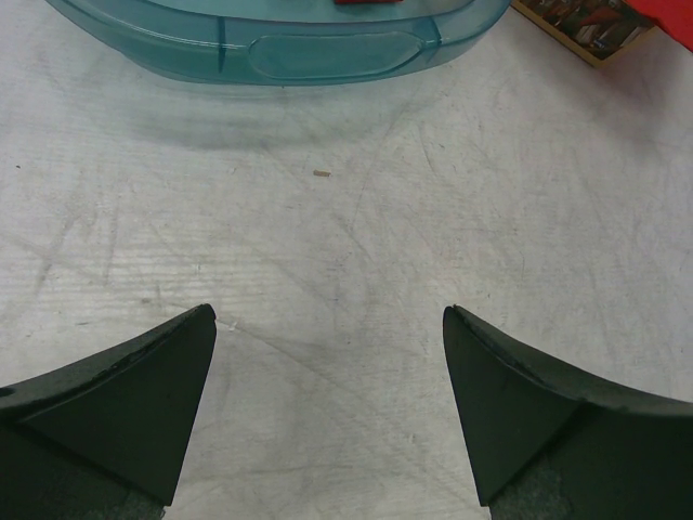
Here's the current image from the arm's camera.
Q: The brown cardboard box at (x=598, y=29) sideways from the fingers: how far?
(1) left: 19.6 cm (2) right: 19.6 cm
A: 2
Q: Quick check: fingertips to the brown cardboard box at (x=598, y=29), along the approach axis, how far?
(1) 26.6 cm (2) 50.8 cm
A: 1
